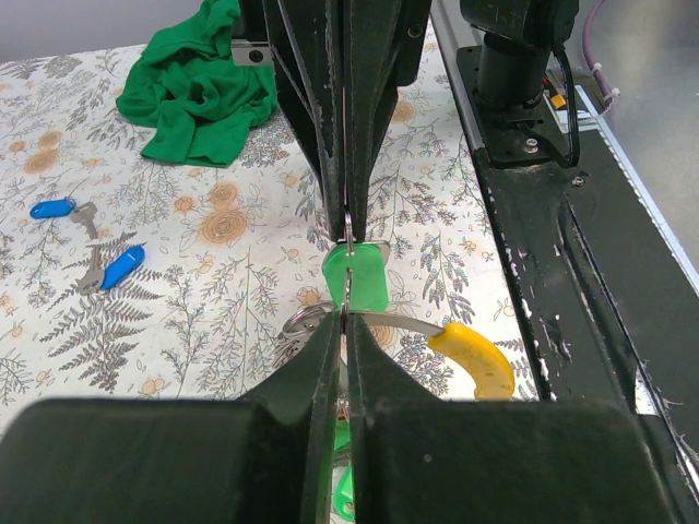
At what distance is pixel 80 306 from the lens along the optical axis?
35.4 cm

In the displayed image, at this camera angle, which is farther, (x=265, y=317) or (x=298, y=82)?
(x=265, y=317)

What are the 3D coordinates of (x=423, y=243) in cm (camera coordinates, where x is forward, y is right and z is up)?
(35.2, 5.9, 1.9)

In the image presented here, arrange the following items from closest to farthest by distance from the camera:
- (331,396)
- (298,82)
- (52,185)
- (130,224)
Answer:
(331,396)
(298,82)
(130,224)
(52,185)

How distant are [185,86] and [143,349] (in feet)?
1.03

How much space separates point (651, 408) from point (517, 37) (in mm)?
291

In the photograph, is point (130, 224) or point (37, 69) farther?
point (37, 69)

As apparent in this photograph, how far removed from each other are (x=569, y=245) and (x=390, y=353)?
167 millimetres

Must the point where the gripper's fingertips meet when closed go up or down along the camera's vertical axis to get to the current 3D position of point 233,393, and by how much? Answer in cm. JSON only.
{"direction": "down", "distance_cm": 6.9}

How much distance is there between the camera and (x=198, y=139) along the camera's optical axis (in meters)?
0.45

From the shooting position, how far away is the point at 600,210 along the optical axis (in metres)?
0.35

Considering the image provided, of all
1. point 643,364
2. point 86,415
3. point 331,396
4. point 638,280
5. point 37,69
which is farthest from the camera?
point 37,69

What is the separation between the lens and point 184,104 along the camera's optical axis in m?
0.46

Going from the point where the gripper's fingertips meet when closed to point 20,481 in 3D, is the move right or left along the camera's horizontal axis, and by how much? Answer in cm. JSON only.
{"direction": "left", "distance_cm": 2.0}

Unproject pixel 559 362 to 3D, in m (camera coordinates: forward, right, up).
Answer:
(0.282, 0.139, -0.064)

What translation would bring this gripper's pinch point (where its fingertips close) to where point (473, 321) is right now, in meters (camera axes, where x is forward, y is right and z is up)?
(0.158, 0.091, -0.020)

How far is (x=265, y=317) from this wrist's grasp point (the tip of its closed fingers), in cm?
19.1

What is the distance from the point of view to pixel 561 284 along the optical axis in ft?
1.03

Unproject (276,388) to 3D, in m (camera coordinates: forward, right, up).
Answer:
(0.083, -0.015, -0.024)

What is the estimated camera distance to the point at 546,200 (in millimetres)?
360

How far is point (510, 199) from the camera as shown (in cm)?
36.6

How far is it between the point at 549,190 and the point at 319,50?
0.988 feet

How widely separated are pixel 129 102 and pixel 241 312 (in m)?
0.33

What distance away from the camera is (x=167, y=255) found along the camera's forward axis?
375 mm

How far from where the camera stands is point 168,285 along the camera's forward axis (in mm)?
356

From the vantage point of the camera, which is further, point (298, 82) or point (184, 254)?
point (184, 254)

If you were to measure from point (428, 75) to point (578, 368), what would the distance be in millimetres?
362
